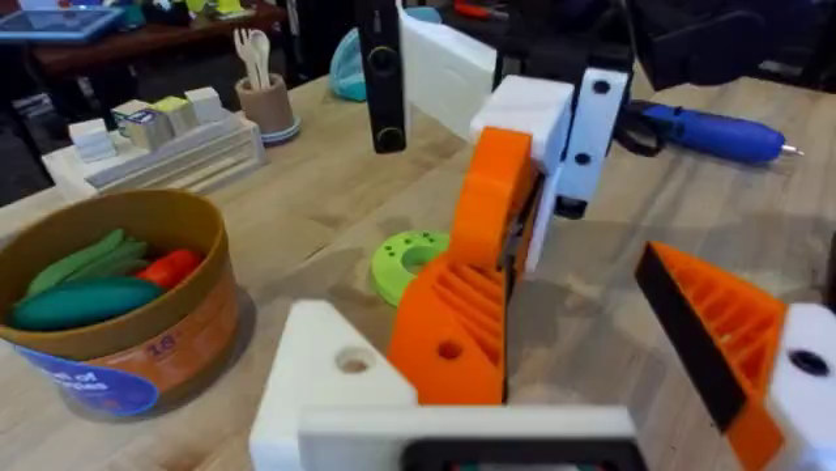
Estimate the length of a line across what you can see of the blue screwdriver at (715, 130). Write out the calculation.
Real size ~ 4.3 cm
Edges: (712, 153), (718, 116)
Size in pixels = sqrt((718 - 712)**2 + (153 - 116)**2) = 37 px
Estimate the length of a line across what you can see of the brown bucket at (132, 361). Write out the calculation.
Real size ~ 15.4 cm
Edges: (101, 197), (132, 413)
Size in pixels = sqrt((132 - 101)**2 + (413 - 197)**2) = 218 px
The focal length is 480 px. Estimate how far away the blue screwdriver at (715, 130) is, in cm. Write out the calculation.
Distance = focal length * real size / size in pixels = 480 * 4.3 / 37 = 55.8 cm
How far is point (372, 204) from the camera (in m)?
0.50
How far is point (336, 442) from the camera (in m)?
0.09
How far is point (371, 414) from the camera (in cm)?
8.7
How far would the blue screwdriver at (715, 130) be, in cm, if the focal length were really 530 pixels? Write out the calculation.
Distance = focal length * real size / size in pixels = 530 * 4.3 / 37 = 61.6 cm
